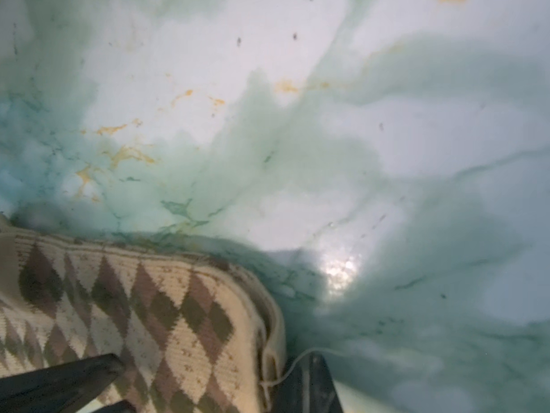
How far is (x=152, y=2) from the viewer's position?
9.9cm

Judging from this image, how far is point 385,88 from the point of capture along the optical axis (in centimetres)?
6.9

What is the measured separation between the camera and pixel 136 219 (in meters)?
0.130

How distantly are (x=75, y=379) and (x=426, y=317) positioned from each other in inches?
4.86

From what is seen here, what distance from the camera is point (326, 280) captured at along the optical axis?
0.091 metres

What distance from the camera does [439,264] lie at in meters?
0.073

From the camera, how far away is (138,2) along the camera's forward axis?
3.99 inches

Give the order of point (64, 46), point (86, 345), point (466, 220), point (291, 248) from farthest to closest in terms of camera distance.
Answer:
point (86, 345) > point (64, 46) > point (291, 248) > point (466, 220)

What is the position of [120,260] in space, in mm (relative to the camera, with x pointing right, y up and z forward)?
(-62, -21, 130)

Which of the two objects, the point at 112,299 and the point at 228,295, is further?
the point at 112,299

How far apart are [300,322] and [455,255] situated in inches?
2.06

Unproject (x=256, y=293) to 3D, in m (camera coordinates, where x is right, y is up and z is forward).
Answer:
(-0.005, -0.027, 0.100)

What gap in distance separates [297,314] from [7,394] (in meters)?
0.096

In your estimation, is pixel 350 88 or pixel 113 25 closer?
pixel 350 88

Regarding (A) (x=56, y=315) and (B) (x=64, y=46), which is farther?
(A) (x=56, y=315)

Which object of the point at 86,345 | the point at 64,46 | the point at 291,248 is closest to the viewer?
the point at 291,248

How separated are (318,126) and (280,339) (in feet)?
0.207

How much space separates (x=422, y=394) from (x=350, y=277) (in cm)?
3.8

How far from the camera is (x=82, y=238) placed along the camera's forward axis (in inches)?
5.99

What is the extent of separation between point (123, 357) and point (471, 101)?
0.164 meters

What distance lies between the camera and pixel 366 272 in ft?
0.273

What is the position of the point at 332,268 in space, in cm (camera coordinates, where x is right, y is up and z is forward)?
(1.8, -1.7, 8.8)

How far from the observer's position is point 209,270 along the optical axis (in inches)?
4.13
